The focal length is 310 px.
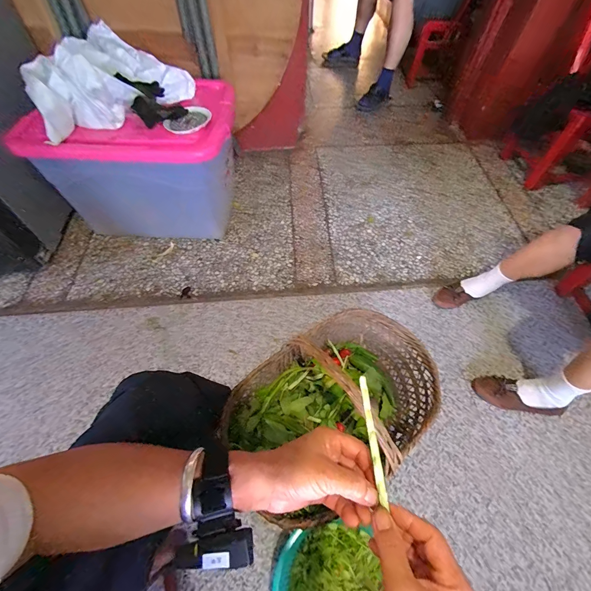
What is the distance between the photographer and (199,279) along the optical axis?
1.10 m

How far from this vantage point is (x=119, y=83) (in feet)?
2.75

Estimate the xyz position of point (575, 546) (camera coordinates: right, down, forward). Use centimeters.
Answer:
(64.7, 58.1, 71.0)

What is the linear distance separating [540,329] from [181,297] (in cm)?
120.8

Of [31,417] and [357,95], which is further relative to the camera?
[357,95]

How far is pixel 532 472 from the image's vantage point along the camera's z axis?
2.581ft

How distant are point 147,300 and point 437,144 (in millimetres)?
1561

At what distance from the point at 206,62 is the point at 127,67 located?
28.3 centimetres

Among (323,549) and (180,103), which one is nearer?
(323,549)

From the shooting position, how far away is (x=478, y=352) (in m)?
0.97

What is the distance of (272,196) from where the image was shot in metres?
1.34

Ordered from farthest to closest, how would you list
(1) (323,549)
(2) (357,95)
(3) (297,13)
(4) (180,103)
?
(2) (357,95) > (3) (297,13) > (4) (180,103) > (1) (323,549)

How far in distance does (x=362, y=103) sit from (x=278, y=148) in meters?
0.67

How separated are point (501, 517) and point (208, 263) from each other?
1.12 m

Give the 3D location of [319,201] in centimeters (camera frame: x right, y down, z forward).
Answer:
(10.5, -41.2, 133.8)

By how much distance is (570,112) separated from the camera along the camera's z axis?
4.236 ft

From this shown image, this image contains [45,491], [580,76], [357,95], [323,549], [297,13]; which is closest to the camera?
[45,491]

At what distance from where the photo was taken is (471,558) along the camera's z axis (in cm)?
69.6

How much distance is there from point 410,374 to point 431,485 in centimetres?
27.7

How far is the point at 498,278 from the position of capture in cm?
97.6

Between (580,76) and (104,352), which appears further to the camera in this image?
(580,76)

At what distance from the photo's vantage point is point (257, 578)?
25.90 inches

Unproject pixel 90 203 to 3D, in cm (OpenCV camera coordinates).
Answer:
(-75.1, -33.7, 112.6)
